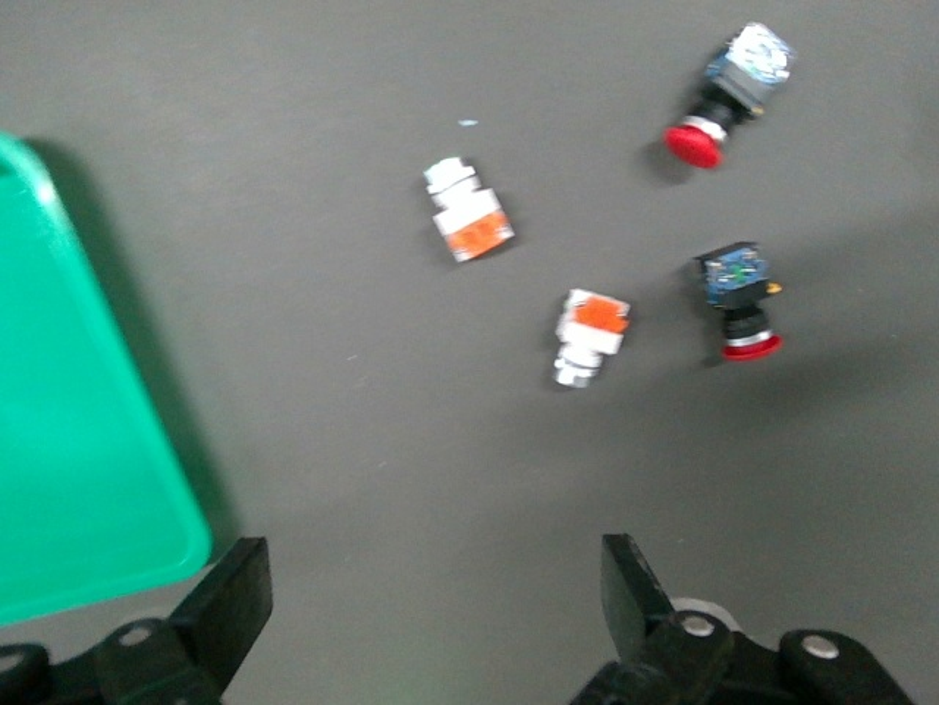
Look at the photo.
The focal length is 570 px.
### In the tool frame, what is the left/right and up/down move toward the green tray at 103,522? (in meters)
left: 0.28 m, down: 0.09 m

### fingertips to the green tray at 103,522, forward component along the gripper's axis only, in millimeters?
~275 mm

